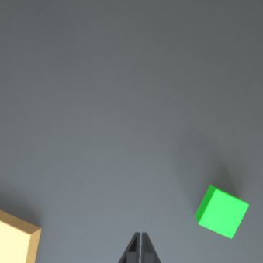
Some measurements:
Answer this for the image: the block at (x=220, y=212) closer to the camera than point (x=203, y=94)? Yes
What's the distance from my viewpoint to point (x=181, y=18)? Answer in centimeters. Close to 22.6 cm.
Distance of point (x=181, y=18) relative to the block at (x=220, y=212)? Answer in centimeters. ~16.7 cm
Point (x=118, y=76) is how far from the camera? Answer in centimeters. Close to 22.9 cm.
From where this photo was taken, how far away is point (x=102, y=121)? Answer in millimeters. Close to 227 mm.
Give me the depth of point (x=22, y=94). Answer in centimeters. 24.0 cm from the camera.
